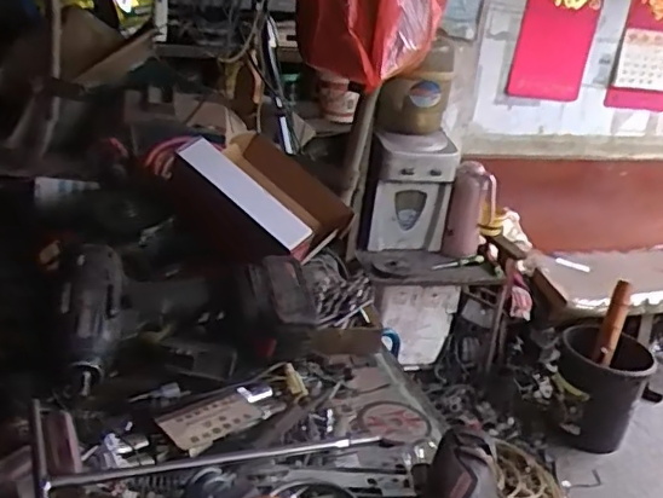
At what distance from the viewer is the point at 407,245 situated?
2.52 m

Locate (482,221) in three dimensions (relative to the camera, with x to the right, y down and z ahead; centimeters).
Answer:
(56.0, -10.1, 252.8)

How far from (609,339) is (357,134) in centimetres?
177.9

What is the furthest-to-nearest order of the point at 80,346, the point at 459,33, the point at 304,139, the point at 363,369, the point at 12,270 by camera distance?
1. the point at 459,33
2. the point at 304,139
3. the point at 12,270
4. the point at 363,369
5. the point at 80,346

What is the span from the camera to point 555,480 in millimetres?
2212

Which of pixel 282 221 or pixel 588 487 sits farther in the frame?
pixel 588 487

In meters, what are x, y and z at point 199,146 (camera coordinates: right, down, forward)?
(-0.173, -0.133, 0.887)

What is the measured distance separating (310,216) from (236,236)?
0.16 m

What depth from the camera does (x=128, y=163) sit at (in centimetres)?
108.6

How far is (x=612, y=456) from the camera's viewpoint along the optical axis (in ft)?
7.82

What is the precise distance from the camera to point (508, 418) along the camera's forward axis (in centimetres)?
241.0

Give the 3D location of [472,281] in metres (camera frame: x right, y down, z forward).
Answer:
(0.493, 0.112, 2.378)

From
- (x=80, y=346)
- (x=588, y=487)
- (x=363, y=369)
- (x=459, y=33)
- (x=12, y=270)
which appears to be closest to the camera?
(x=80, y=346)

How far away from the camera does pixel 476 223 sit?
2485 mm

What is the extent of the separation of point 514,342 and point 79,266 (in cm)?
223.2

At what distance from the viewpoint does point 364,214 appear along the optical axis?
97.62 inches

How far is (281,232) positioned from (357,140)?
0.23 metres

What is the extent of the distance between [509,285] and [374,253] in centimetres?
50.9

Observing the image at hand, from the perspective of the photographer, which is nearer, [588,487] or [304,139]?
[304,139]

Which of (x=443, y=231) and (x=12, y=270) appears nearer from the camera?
(x=12, y=270)

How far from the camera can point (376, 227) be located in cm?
248.6

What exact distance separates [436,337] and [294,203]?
1536 mm

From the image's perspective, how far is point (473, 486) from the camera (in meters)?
0.55
